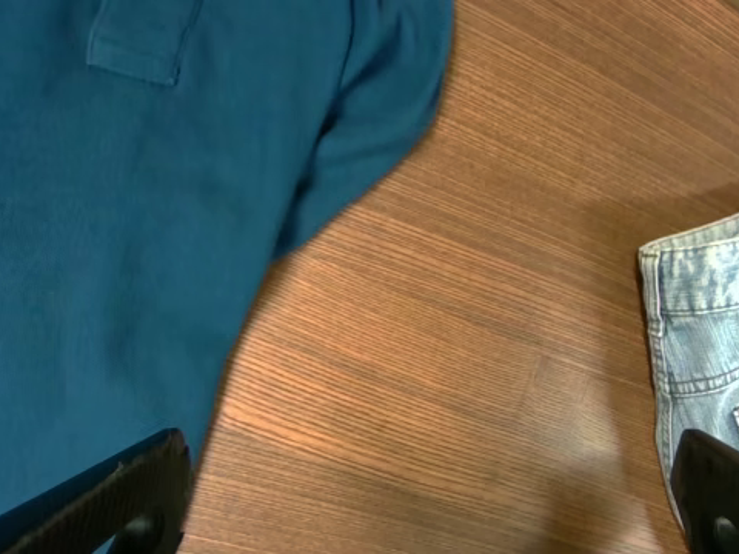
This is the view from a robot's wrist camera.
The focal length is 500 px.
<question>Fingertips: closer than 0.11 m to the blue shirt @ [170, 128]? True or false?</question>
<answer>False.</answer>
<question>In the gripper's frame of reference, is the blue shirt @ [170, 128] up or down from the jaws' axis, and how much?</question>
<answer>Up: 0.035 m.</answer>
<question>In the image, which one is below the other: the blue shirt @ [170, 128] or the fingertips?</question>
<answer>The fingertips.</answer>
